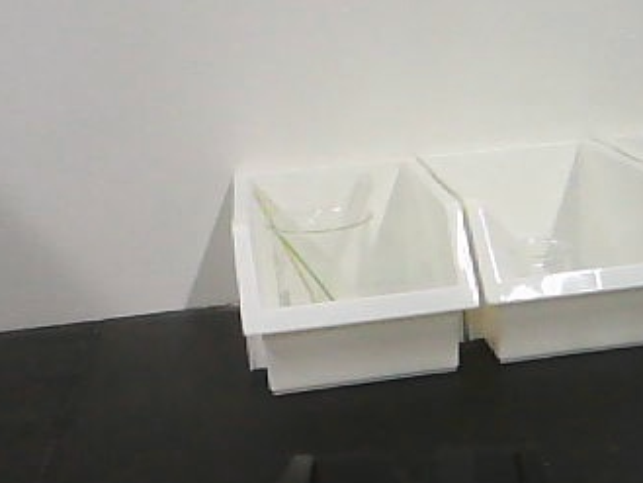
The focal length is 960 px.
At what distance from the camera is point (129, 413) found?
0.65m

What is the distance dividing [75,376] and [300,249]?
0.19m

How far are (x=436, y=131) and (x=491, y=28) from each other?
0.10 meters

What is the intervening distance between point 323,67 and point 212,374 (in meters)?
0.27

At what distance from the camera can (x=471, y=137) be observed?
2.739 ft

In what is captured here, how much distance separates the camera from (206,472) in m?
0.56

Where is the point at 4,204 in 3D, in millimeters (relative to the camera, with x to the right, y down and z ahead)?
(-254, -29, 813)

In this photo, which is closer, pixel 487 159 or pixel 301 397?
pixel 301 397

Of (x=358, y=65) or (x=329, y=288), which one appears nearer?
(x=329, y=288)

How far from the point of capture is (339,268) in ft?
2.31

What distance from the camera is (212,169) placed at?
2.692 ft

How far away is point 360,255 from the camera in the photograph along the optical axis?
0.72 m

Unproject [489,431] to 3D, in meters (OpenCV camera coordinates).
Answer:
(0.100, 0.113, 0.564)

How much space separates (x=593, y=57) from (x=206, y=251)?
1.222 feet

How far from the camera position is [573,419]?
569 millimetres

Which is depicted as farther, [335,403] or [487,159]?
[487,159]

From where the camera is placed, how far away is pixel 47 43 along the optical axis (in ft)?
2.57

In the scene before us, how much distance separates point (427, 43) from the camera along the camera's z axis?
2.654 ft

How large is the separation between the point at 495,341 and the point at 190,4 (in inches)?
14.20

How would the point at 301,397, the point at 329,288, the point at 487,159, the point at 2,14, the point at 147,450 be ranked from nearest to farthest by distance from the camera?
the point at 147,450
the point at 301,397
the point at 329,288
the point at 2,14
the point at 487,159

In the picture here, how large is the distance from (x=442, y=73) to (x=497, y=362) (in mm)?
275

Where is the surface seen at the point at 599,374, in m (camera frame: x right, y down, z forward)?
(0.185, 0.089, 0.628)

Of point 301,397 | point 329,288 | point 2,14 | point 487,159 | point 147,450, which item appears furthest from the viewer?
point 487,159
